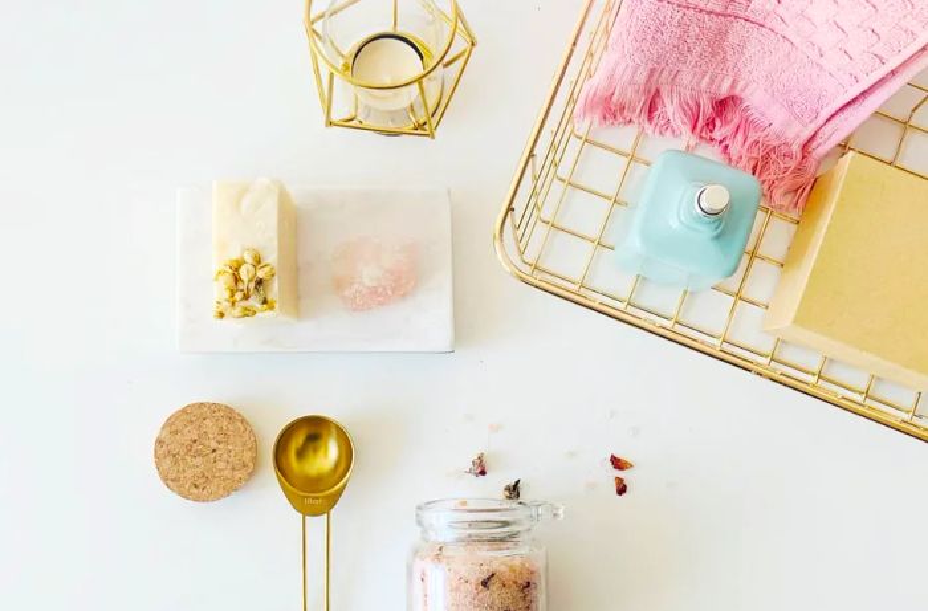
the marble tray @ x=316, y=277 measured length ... 0.16 m
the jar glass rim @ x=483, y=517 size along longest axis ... 0.08 m
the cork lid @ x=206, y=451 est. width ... 0.06 m
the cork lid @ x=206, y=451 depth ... 0.77 m
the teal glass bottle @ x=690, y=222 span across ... 0.06 m
